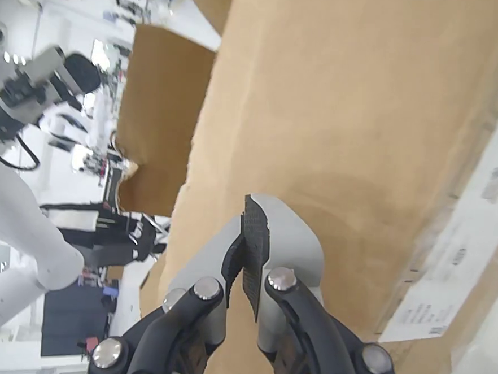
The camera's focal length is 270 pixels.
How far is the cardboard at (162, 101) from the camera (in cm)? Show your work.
Actual size: about 21.9 cm
Opposite edges: (140, 212), (176, 35)
Size in pixels = sqrt((176 - 140)^2 + (212 - 35)^2) = 181 px
Distance from the camera = focal length * actual size / size in pixels = 270 * 21.9 / 181 = 32.7 cm
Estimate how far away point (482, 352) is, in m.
0.202
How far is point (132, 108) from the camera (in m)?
0.326
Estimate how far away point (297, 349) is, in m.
0.074
